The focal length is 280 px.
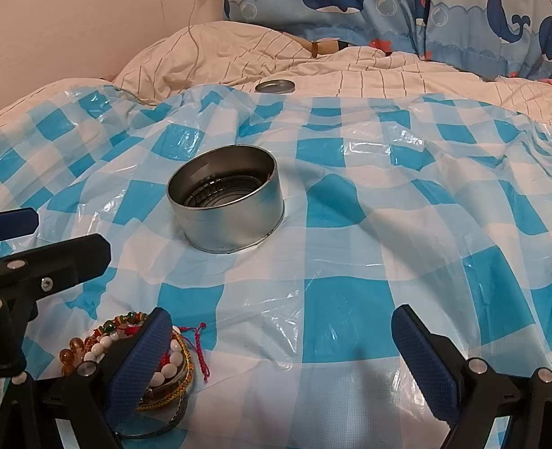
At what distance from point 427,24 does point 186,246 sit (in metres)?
1.021

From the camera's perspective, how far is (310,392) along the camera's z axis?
124 mm

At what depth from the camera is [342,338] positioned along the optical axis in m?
0.147

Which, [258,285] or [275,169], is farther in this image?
[275,169]

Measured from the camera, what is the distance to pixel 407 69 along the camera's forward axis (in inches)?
26.28

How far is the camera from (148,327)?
0.091 meters

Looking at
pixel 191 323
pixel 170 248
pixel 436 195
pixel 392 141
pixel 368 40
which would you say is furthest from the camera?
pixel 368 40

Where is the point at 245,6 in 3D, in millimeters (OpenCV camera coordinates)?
(-122, -831, 808)

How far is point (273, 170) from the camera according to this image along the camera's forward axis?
0.219 m

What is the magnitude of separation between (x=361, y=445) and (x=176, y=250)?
0.207m

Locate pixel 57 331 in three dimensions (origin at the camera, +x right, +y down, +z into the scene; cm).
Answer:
(-17.3, 8.1, 15.4)

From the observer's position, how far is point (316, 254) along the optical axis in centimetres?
19.6

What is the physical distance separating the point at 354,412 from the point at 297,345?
54 millimetres

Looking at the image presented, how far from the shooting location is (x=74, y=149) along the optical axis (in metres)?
0.357

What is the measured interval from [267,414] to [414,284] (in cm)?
12.0

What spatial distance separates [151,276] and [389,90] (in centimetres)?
63.7

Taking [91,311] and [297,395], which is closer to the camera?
[297,395]

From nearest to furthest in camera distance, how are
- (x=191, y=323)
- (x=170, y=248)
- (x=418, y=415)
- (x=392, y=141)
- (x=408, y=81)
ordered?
(x=418, y=415), (x=191, y=323), (x=170, y=248), (x=392, y=141), (x=408, y=81)

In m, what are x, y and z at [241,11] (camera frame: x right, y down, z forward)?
(-0.137, -0.824, 0.825)

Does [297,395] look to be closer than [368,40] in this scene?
Yes

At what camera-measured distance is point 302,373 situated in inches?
5.34

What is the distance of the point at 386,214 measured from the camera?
0.186 meters

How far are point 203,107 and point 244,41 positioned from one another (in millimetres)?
659
